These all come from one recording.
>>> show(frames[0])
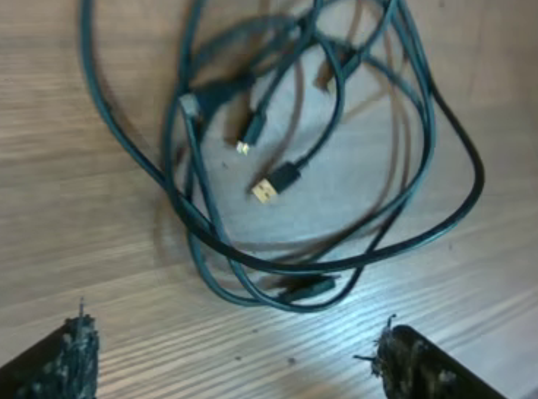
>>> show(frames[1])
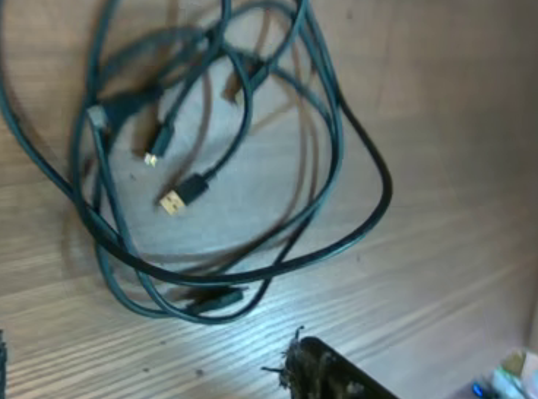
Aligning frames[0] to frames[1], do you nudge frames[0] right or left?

Left

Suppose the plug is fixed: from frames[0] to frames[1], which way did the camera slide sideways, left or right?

Right

